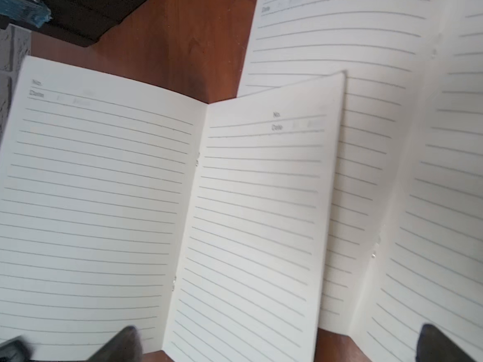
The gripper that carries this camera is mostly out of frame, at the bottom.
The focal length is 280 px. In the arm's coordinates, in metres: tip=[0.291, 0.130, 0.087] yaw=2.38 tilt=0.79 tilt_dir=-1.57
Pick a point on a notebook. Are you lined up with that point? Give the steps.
Notebook: pixel (158, 210)
Going straight down, the gripper lands at: (355, 293)
Error right in the image ~ -0.157 m
Error up in the image ~ 0.041 m
Image right, in the arm's axes = (cos(yaw), sin(yaw)) = (cos(2.38), sin(2.38)) = (-0.724, 0.690)
Image up, in the arm's axes = (-sin(yaw), cos(yaw)) = (-0.690, -0.724)
Move = error right * image right + error up * image up = -0.157 * (-0.724, 0.690) + 0.041 * (-0.690, -0.724) = (0.085, -0.138) m
Goal = tip + move = (0.291, 0.130) + (0.085, -0.138) = (0.376, -0.008) m
Length of the move = sqrt(0.085**2 + (-0.138)**2) = 0.162 m
Lined up (within 0.02 m)? 0.162 >= 0.02, so no
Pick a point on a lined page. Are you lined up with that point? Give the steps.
Lined page: pixel (73, 270)
Going straight down, the gripper lands at: (355, 293)
Error right in the image ~ -0.187 m
Error up in the image ~ 0.000 m
Image right, in the arm's axes = (cos(yaw), sin(yaw)) = (cos(2.38), sin(2.38)) = (-0.724, 0.690)
Image up, in the arm's axes = (-sin(yaw), cos(yaw)) = (-0.690, -0.724)
Move = error right * image right + error up * image up = -0.187 * (-0.724, 0.690) + 0.000 * (-0.690, -0.724) = (0.135, -0.129) m
Goal = tip + move = (0.291, 0.130) + (0.135, -0.129) = (0.426, 0.001) m
Length of the move = sqrt(0.135**2 + (-0.129)**2) = 0.187 m
Lined up (within 0.02 m)? 0.187 >= 0.02, so no
